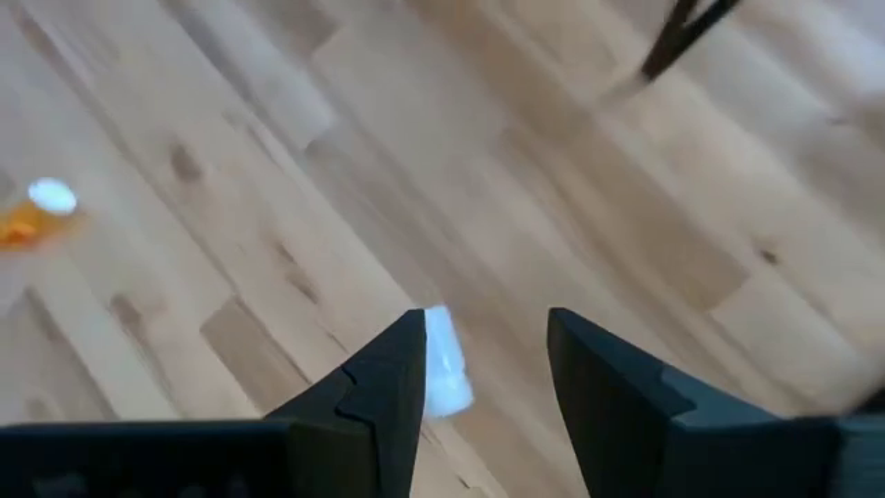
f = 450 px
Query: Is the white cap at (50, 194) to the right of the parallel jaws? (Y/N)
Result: N
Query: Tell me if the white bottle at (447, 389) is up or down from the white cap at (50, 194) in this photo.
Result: down
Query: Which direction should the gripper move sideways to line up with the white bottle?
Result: left
